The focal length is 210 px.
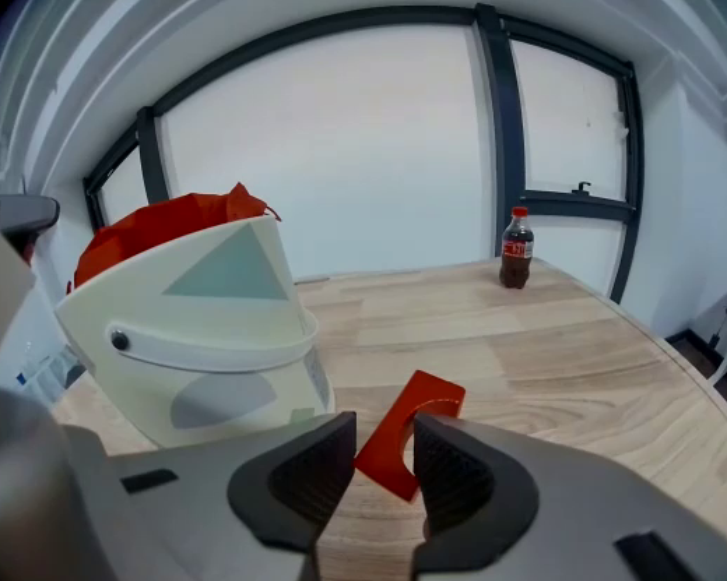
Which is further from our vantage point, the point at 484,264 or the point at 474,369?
the point at 484,264

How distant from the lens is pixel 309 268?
3.362ft

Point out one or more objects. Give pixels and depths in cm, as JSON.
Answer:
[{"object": "red block", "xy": [424, 405], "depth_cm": 10.6}, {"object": "white bucket", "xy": [199, 355], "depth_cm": 8.6}]

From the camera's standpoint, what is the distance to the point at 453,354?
0.814ft

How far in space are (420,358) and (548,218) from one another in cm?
102.4

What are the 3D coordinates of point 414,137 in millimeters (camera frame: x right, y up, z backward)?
(193, 627, -752)

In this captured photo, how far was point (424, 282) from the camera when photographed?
18.76 inches

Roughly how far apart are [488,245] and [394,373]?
90.5 cm

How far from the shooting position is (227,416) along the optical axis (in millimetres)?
99

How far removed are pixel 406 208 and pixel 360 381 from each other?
0.805 meters

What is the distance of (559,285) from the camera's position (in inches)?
13.82

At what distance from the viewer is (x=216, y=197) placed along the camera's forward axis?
0.554ft

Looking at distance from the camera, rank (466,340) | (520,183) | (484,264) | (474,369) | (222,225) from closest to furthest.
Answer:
(222,225), (474,369), (466,340), (484,264), (520,183)

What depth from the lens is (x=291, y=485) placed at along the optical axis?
0.051 metres

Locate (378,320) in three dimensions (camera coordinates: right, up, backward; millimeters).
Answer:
(25, -52, -361)

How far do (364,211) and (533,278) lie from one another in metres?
0.700

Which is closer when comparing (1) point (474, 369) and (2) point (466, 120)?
(1) point (474, 369)

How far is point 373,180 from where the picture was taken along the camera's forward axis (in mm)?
839
